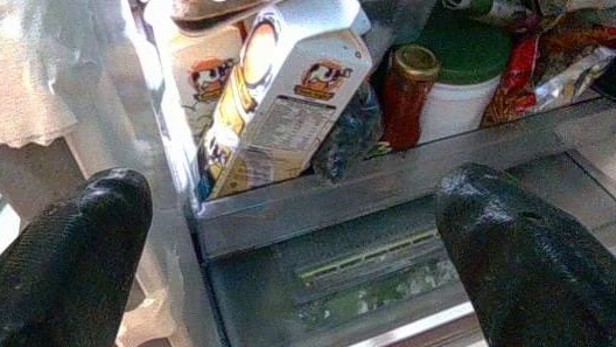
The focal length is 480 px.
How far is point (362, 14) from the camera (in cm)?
32.6
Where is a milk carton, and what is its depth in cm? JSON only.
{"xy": [282, 99], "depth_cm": 34.0}
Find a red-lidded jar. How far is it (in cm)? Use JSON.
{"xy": [405, 94], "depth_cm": 39.6}
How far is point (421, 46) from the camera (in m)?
0.41
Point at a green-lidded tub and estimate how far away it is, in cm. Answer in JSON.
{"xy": [469, 64], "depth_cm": 40.7}
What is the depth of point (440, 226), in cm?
10.1
